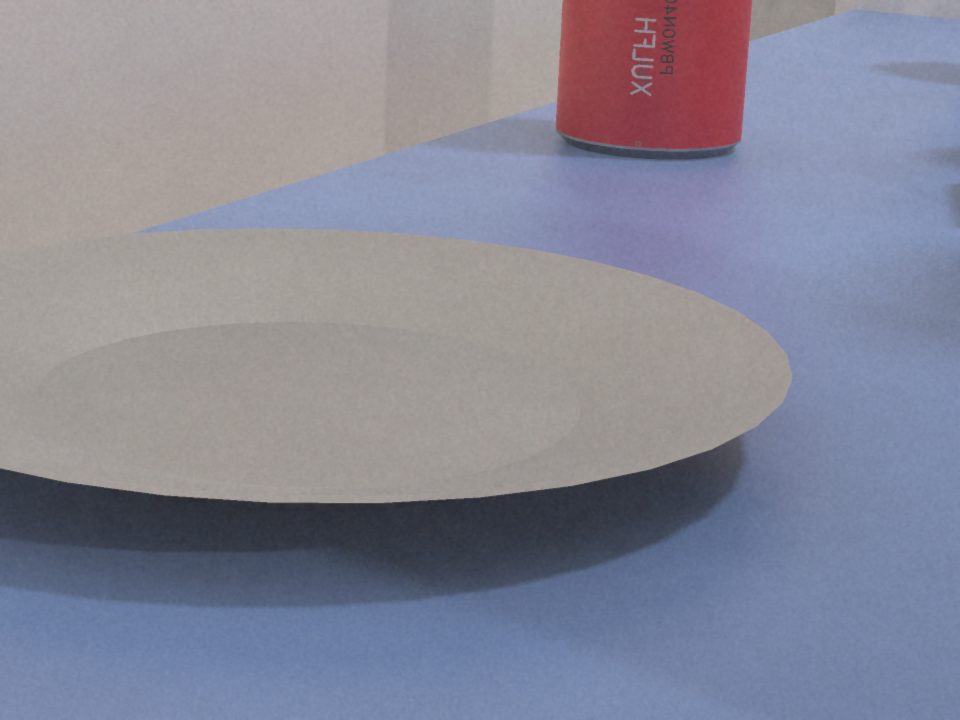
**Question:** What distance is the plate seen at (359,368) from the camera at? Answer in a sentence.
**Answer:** The depth of the plate seen at (359,368) is 500 mm.

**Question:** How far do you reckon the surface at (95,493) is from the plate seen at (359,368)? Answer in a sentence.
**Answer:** As the crow flies, the surface at (95,493) to the plate seen at (359,368) is 96 mm.

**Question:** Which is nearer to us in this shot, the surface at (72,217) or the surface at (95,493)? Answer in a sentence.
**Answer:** In this photo, of the surface at (72,217) and the surface at (95,493), the one closer to the camera is the surface at (95,493).

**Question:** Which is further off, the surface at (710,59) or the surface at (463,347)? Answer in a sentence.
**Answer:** Checking the surface at (710,59) against the surface at (463,347), the farther from the camera turns out to be the surface at (710,59).

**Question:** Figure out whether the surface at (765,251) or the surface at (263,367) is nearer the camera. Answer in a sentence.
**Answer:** Between the surface at (765,251) and the surface at (263,367), the nearer to the camera turns out to be the surface at (263,367).

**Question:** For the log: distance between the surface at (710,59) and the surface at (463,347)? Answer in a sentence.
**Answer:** The Euclidean distance from the surface at (710,59) to the surface at (463,347) measures 304 mm.

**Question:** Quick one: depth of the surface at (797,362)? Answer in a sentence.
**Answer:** Relative to the camera, the surface at (797,362) sits at a depth of 536 mm.

